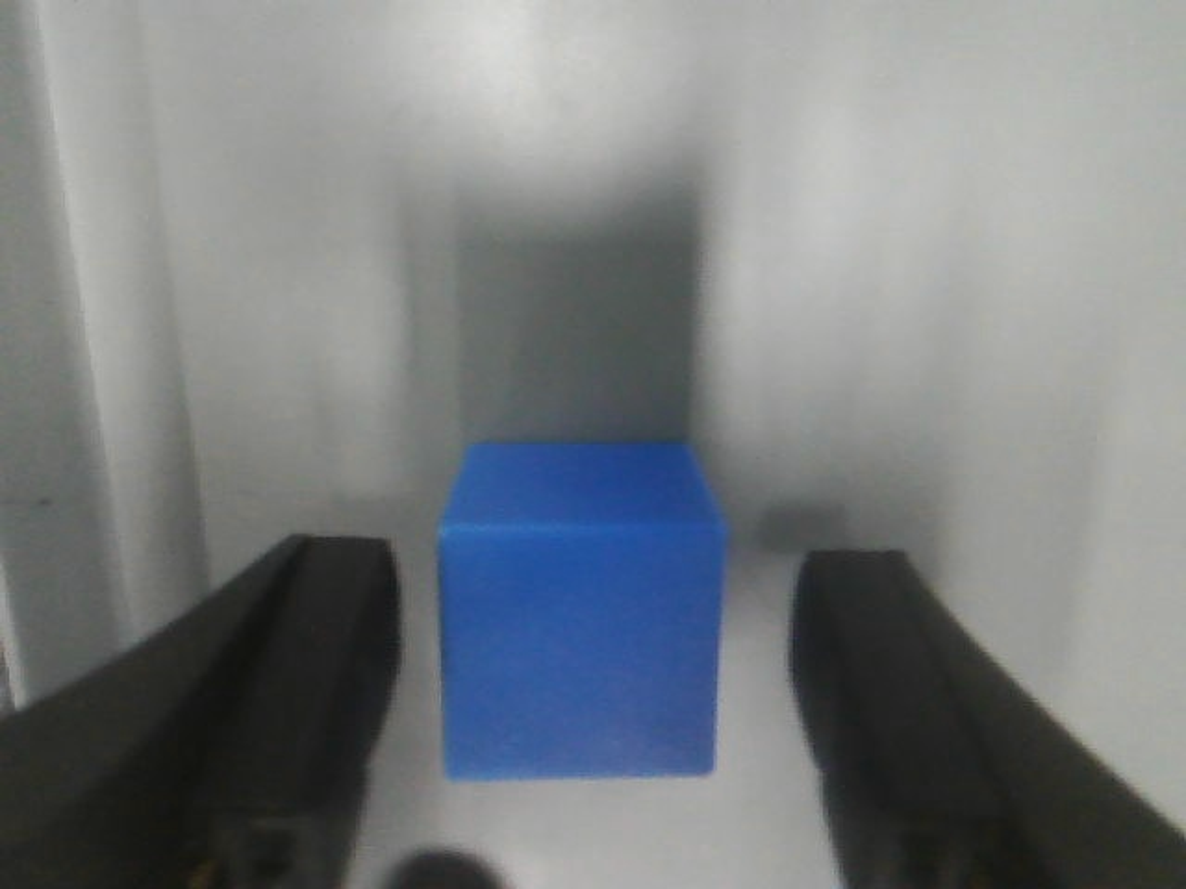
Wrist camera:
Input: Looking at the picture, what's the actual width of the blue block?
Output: 33 mm
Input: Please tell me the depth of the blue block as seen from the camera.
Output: 108 mm
